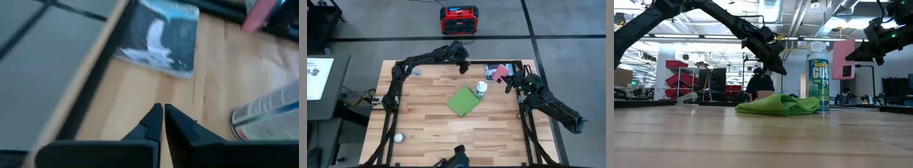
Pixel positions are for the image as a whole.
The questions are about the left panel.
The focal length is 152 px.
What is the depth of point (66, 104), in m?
0.23
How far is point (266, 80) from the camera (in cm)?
33.2
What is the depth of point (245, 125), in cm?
23.8
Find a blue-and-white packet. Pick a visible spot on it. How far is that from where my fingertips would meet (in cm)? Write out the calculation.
Where the fingertips would meet: at (164, 112), depth ≈ 11.0 cm
Blue-and-white packet: at (160, 38), depth ≈ 33.0 cm
Forward = object depth - fingertip depth = 33.0 - 11.0 = 22.0 cm
Right of the fingertips ≈ 1.2 cm
Down from the fingertips ≈ -12.2 cm
Straight-line distance = sqrt(forward^2 + right^2 + down^2) = sqrt(22.0^2 + 1.2^2 + (-12.2)^2) = 25.2 cm
